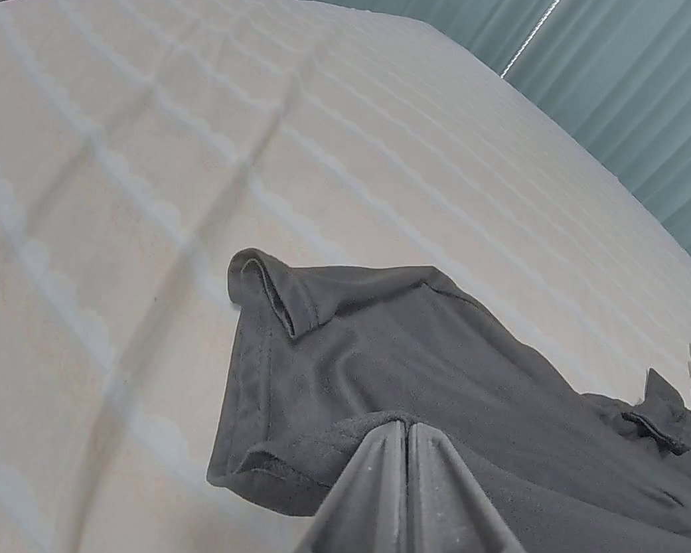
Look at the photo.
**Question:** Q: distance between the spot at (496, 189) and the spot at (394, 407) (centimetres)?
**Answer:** 34 centimetres

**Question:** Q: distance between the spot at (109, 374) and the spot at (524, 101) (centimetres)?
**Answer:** 118 centimetres

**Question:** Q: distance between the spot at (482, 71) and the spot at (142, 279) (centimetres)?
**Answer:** 111 centimetres

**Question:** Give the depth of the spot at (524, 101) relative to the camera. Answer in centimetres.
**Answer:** 91 centimetres

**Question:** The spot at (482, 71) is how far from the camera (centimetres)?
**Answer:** 91 centimetres

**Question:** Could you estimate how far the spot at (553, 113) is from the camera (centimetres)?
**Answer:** 118 centimetres

